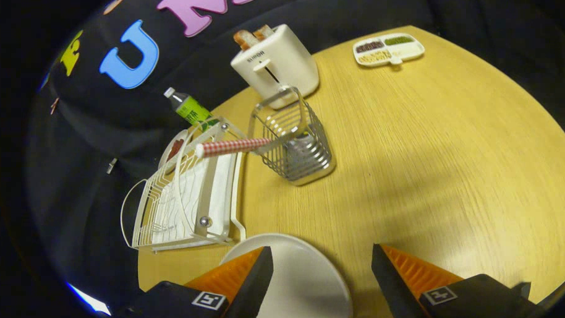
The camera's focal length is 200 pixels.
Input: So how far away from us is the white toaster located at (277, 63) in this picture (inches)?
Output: 12.7 inches
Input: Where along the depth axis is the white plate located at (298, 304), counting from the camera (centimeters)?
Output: 16.3 centimeters
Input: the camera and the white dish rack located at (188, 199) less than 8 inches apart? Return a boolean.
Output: false
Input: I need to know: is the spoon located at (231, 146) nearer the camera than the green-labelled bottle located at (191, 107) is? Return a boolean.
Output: true
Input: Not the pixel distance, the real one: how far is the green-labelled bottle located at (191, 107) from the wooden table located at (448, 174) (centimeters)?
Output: 55.4 centimeters
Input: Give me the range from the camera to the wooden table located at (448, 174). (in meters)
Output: 0.154 meters
